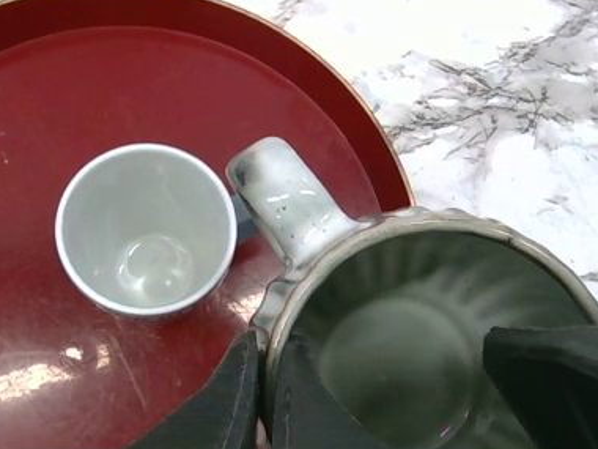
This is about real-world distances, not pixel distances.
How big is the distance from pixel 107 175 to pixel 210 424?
18.2 centimetres

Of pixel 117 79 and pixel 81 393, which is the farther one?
pixel 117 79

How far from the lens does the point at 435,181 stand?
37.0 cm

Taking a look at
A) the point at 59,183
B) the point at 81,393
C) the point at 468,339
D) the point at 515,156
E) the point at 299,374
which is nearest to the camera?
the point at 299,374

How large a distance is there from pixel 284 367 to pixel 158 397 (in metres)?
0.210

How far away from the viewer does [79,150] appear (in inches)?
13.22

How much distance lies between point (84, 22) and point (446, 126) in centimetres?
21.8

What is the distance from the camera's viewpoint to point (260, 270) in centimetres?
33.5

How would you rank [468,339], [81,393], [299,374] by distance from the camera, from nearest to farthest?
[299,374], [468,339], [81,393]

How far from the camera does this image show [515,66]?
40.2cm

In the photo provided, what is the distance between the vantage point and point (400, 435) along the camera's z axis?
0.593ft

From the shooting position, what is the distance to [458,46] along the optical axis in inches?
15.70

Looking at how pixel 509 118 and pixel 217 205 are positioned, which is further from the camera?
pixel 509 118

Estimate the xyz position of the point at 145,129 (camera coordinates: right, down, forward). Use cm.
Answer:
(-8.5, -5.2, 34.5)

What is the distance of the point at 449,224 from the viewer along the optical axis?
0.147 metres

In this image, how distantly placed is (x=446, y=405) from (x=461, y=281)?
0.133ft

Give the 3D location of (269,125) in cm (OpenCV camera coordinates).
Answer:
(-1.7, -5.6, 35.9)

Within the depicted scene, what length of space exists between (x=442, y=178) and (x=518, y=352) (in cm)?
25.4

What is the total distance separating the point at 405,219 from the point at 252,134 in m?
0.218

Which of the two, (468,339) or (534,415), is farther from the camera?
(468,339)

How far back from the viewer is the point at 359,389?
7.15 inches

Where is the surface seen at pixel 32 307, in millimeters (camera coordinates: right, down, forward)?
(-135, 42, 309)

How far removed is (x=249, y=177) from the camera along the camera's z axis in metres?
0.158
